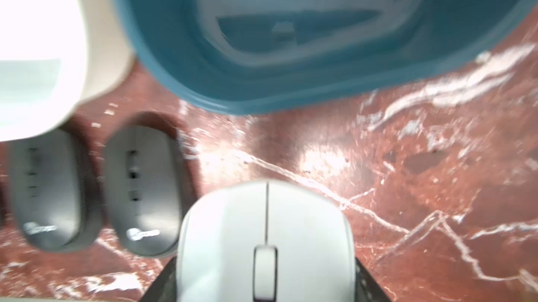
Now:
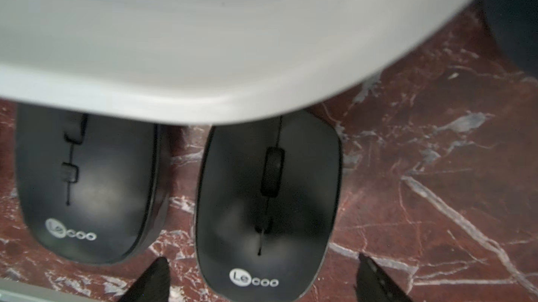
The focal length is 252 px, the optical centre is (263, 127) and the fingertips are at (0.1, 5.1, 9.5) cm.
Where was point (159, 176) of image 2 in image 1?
[85, 186]
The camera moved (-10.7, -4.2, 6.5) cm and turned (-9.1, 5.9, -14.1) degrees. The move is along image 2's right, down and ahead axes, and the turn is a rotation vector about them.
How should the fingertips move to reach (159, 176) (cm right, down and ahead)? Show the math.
Match in image 1: (85, 186)
Lens distortion: small
Without the rotation = (85, 186) rotated by (9.1, -5.9, 14.1) degrees = (40, 97)
Disparity in x = 40 - 159 = -119 px
Pixels from centre = 40 - 263 = -223 px
Depth = (focal length * move right - pixels from centre * move ahead) / disparity = (252 * (-10.7) - (-223) * 6.5) / (-119) = (-2696.4 - (-1449.5)) / (-119) = -1246.9 / (-119) = 10.5 cm
Right of the camera = (x - centre x) * depth / focal length = (159 - 263) * 10.5 / 252 = -4.3 cm
Down from the camera = (y - centre y) * depth / focal length = (176 - 127) * 10.5 / 252 = 2.0 cm
Offset = (right, down, depth) - fingertips = (-4.3, 2.0, 10.5) - (0.1, 5.1, 9.5) = (-4.4, -3.1, 1.0) cm
Would closing now pinch that exact spot? no
